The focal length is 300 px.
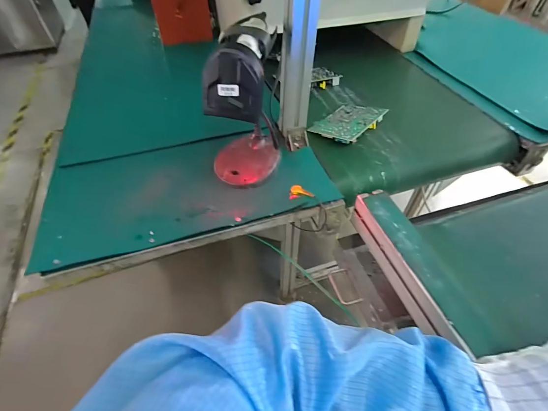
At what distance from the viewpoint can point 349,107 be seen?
0.63m

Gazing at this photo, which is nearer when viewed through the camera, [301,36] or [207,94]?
[207,94]

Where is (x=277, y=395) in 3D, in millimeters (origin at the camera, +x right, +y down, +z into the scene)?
(2, 144, 227)

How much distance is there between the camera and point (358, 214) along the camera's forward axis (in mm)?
457

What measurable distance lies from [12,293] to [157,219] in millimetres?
1185

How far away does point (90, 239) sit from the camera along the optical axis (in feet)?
1.45

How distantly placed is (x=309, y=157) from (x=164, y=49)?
625 mm

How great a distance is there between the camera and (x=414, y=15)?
2.455 feet

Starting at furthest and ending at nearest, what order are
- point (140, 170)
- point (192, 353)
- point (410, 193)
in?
1. point (410, 193)
2. point (140, 170)
3. point (192, 353)

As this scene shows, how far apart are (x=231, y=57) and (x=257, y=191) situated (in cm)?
20.8

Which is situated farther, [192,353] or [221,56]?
[221,56]

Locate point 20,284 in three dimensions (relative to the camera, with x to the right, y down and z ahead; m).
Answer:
(-1.012, 0.316, 1.194)

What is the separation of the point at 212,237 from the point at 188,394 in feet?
0.89

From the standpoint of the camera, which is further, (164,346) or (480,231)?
(480,231)

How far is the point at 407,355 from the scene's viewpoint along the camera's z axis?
0.24 m

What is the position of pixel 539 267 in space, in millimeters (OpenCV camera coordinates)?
(331, 77, 371)

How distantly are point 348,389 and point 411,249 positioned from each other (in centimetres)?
20.0

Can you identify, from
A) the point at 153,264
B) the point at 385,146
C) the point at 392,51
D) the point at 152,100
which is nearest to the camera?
the point at 385,146

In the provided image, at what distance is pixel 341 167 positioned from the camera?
0.53 m

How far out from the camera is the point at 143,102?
0.70 m

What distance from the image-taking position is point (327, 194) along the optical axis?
0.47 m

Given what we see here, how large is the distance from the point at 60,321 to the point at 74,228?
966mm

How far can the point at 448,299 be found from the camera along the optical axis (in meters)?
0.34
